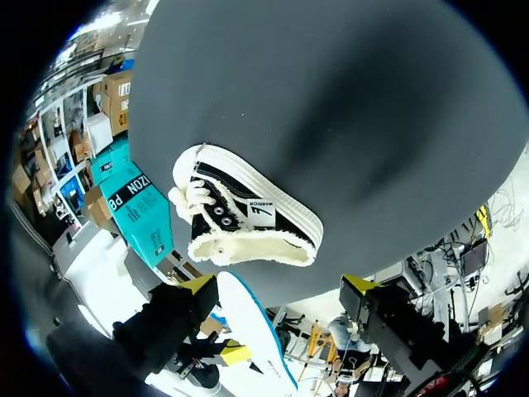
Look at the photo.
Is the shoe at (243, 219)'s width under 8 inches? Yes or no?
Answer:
Yes
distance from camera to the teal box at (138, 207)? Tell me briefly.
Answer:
Maybe 14.2 inches.
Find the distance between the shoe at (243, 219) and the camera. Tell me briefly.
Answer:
Looks like 7.6 inches.
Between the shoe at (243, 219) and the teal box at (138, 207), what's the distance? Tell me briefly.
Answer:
About 14.7 inches.
